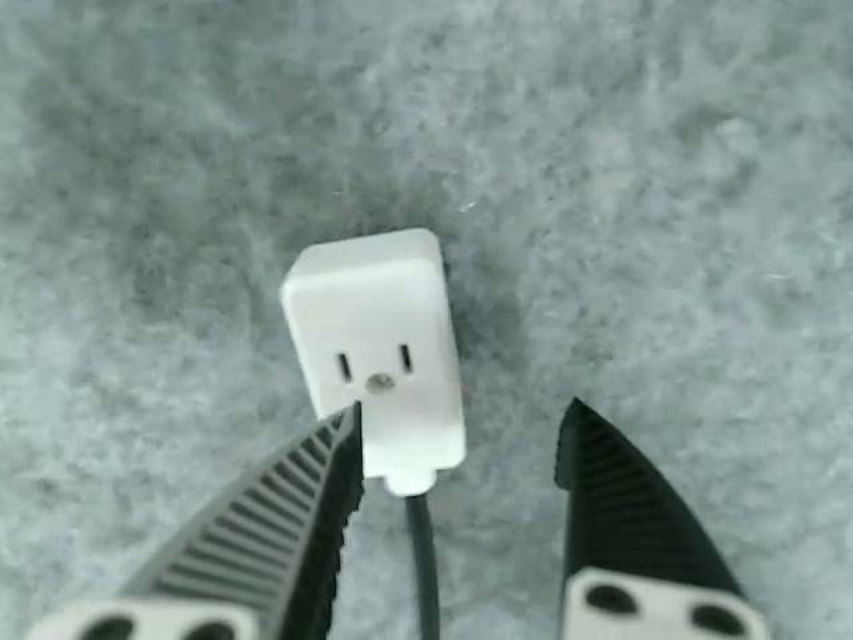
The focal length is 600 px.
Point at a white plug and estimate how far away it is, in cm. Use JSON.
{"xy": [365, 306], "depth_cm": 11.5}
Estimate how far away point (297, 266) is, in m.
0.120
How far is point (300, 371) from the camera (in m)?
0.142
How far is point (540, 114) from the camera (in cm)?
12.1
